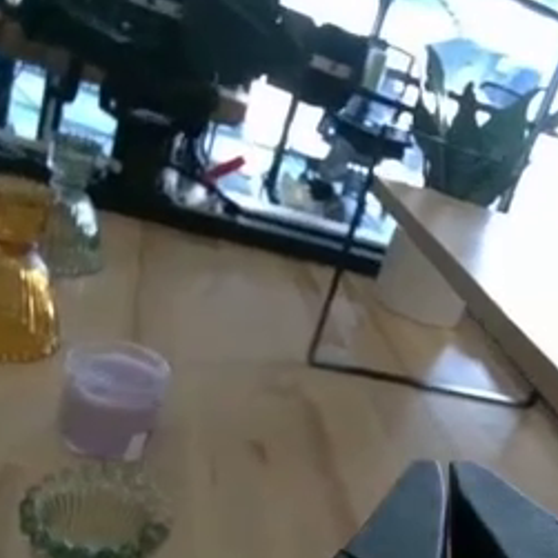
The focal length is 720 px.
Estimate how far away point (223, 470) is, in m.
0.378
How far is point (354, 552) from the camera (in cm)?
7.4
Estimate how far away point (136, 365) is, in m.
0.367
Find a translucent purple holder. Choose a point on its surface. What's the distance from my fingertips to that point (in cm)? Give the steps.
Where the fingertips would meet: pixel (458, 503), depth ≈ 10.9 cm
Translucent purple holder: pixel (116, 372), depth ≈ 35.9 cm
Ahead = object depth - fingertip depth = 35.9 - 10.9 = 25.0 cm
Right of the fingertips ≈ -14.7 cm
Down from the fingertips ≈ -2.2 cm
Total distance = √(ahead² + right² + down²) = √(25.0² + (-14.7)² + (-2.2)²) = 29.1 cm
